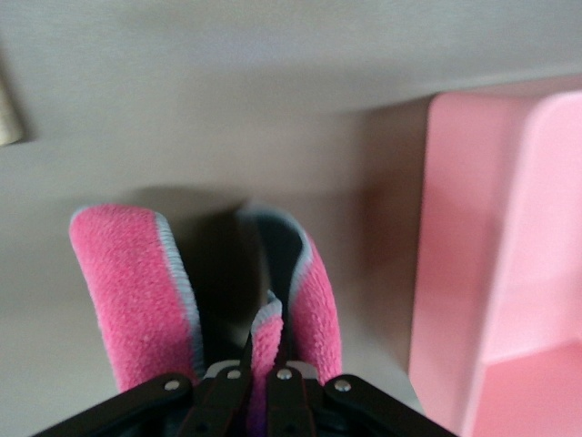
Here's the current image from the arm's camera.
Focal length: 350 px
How far is the surface at column 209, row 412 from me, looking through this camera? about 3.6 in
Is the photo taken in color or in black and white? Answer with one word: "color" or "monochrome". Color
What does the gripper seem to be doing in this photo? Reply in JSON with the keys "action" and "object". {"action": "grasping", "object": "cloth"}
Is the bin near column 492, row 254 set back farther from the camera than the cloth near column 137, row 291? Answer yes or no. yes
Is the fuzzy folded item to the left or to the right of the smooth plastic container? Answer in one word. Left
